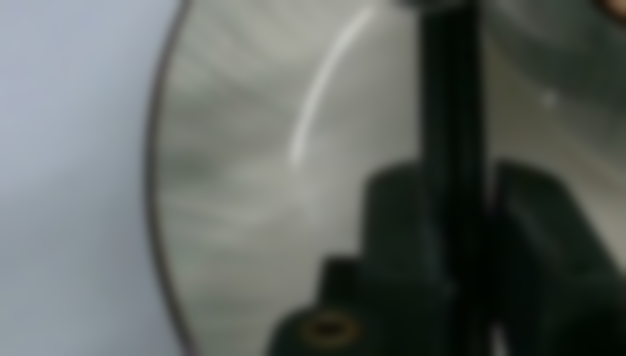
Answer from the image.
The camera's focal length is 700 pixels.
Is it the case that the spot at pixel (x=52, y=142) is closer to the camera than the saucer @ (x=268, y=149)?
No

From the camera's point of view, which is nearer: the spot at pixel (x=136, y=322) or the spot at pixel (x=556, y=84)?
The spot at pixel (x=556, y=84)

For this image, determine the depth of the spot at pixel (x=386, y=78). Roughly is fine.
15 cm

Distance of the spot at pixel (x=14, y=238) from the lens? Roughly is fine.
16 cm

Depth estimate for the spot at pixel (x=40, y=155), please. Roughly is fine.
16 cm

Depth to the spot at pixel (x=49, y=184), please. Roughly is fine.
16 cm

